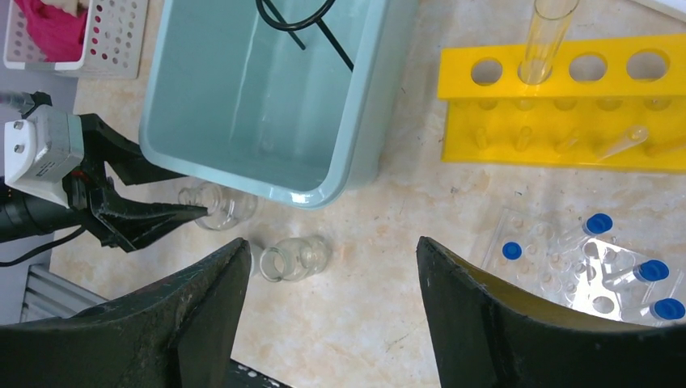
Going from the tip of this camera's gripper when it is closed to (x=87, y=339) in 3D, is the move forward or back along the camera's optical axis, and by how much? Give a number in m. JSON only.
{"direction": "back", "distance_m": 0.096}

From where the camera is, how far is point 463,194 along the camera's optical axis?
1.137ft

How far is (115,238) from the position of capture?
32.5 cm

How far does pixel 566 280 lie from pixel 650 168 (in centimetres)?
11.3

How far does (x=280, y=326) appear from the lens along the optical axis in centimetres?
42.3

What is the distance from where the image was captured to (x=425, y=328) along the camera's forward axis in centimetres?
35.6

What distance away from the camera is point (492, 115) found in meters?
0.33

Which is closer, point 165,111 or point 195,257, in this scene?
point 165,111

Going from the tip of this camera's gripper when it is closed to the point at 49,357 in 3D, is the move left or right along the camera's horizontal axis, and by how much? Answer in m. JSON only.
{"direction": "left", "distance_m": 0.037}

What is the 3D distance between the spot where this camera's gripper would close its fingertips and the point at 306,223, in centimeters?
26.9

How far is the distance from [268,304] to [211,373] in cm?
34.2

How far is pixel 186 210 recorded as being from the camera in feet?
1.17

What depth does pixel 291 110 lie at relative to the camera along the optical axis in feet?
1.40

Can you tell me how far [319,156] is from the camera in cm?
40.7

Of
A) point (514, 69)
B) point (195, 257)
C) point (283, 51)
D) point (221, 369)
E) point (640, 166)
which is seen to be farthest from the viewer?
point (195, 257)

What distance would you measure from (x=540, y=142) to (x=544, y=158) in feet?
0.05

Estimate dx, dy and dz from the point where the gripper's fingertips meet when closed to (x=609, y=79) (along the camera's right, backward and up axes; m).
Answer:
(0.179, -0.078, 0.097)

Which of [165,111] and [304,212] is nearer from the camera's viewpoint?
[165,111]

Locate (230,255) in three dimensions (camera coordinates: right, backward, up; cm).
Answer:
(-3.9, -12.1, -2.1)

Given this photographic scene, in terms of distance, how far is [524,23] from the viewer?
1.084ft

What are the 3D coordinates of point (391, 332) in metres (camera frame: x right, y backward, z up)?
(0.051, -0.369, -0.144)

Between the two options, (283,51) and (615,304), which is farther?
(283,51)

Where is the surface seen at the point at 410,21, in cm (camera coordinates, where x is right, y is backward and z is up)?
(7.1, -36.5, 18.4)

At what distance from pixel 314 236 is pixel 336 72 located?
192 millimetres

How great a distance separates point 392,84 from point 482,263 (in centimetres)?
19.8

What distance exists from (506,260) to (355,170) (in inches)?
6.72

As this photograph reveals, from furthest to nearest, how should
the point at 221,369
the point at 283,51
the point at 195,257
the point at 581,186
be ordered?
the point at 195,257 → the point at 283,51 → the point at 581,186 → the point at 221,369
